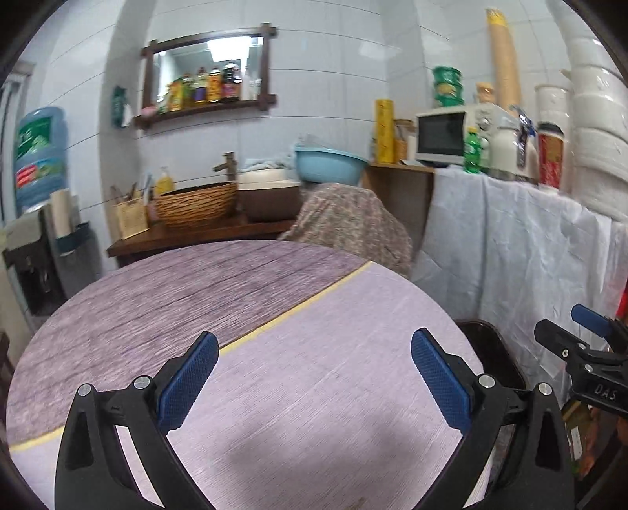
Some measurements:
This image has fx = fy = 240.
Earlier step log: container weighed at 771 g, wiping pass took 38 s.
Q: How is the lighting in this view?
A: Bright and fairly even
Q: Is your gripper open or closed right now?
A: Your gripper is open, with its two blue-padded fingers spread apart.
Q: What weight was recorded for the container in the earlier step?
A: The container was recorded at 771 g.
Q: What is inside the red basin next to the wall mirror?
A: The basin near the mirror is light blue, not red, and its contents can't be seen from here.
Q: please estimate depth for the faucet at <226, 165>
(in cm) Leave out the unit.
A: 106
